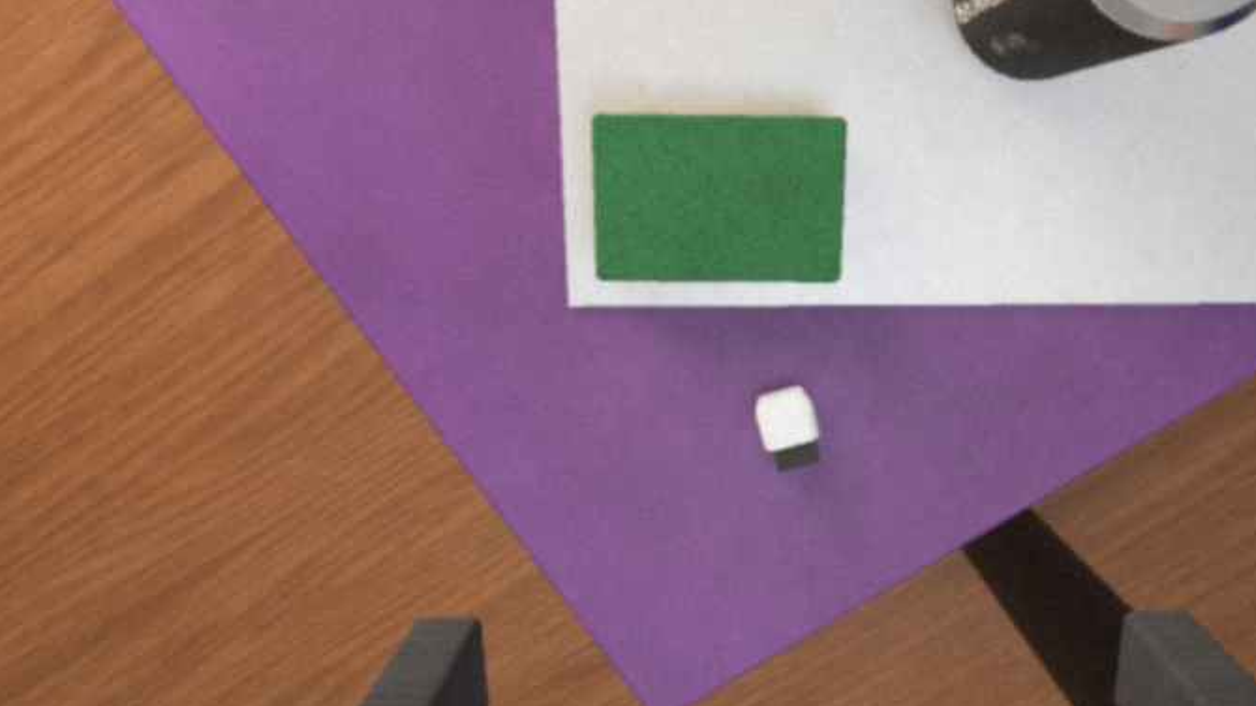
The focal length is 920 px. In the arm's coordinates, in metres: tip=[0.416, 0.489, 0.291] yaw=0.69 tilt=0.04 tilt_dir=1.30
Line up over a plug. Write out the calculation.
Plug: at (789, 429)
Going straight down, the gripper lands at: (734, 352)
Offset right in the picture: about 0.021 m
Offset up in the picture: about -0.031 m
Picture right, in the arm's axes = (cos(yaw), sin(yaw)) = (cos(0.69), sin(0.69)) = (0.771, 0.637)
Picture up, in the arm's axes = (-sin(yaw), cos(yaw)) = (-0.637, 0.771)
Move = offset right * picture right + offset up * picture up = 0.021 * (0.771, 0.637) + (-0.031) * (-0.637, 0.771) = (0.036, -0.011) m
Goal = tip + move = (0.416, 0.489) + (0.036, -0.011) = (0.452, 0.478) m
Distance to move = sqrt(0.036^2 + (-0.011)^2) = 0.038 m
Lined up already (within 0.02 m)? 0.038 >= 0.02, so no
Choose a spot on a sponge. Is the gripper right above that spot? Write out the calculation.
Sponge: at (718, 198)
Going straight down, the gripper lands at: (734, 352)
Offset right in the picture: about -0.008 m
Offset up in the picture: about 0.065 m
Picture right, in the arm's axes = (cos(yaw), sin(yaw)) = (cos(0.69), sin(0.69)) = (0.771, 0.637)
Picture up, in the arm's axes = (-sin(yaw), cos(yaw)) = (-0.637, 0.771)
Move = offset right * picture right + offset up * picture up = -0.008 * (0.771, 0.637) + 0.065 * (-0.637, 0.771) = (-0.048, 0.045) m
Goal = tip + move = (0.416, 0.489) + (-0.048, 0.045) = (0.368, 0.534) m
Distance to move = sqrt((-0.048)^2 + 0.045^2) = 0.066 m
Lined up (within 0.02 m)? 0.066 >= 0.02, so no
